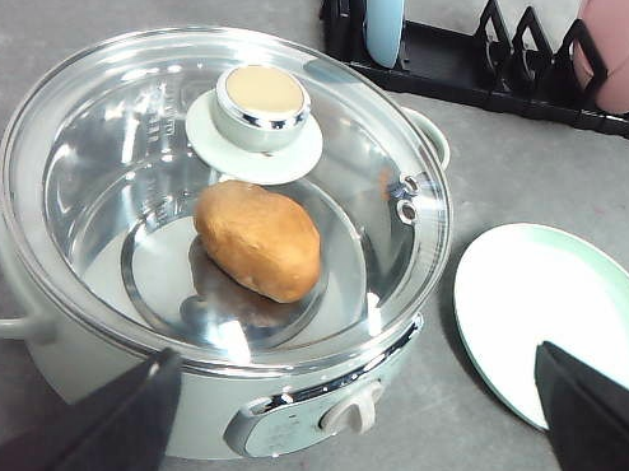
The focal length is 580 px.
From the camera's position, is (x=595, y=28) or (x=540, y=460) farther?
(x=595, y=28)

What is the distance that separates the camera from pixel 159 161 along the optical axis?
0.403 m

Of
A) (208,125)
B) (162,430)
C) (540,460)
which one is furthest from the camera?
(540,460)

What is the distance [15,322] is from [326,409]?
5.87 inches

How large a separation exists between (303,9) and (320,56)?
1.097 feet

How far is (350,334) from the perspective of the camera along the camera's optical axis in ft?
0.965

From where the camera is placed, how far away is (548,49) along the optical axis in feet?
2.165

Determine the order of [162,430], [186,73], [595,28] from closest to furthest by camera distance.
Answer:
[162,430], [186,73], [595,28]

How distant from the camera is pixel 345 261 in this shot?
418mm

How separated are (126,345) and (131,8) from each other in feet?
1.533

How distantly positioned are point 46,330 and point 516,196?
458 millimetres

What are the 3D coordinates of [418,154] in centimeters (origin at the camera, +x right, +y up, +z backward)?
(6.9, 5.4, -37.7)

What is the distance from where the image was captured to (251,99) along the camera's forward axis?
10.99 inches

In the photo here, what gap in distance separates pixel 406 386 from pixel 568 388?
13.21 inches

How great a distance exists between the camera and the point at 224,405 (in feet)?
0.916

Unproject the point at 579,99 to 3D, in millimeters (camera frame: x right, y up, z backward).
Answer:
(321, 165, -675)

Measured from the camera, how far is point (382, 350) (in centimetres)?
29.3

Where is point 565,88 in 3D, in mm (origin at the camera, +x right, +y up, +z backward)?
(309, 181, -687)

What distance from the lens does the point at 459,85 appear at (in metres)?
0.638

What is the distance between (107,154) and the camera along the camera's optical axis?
0.369 meters

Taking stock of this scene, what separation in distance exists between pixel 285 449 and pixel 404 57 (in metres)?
0.468

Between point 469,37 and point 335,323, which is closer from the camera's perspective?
point 335,323

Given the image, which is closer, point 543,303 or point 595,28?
point 543,303
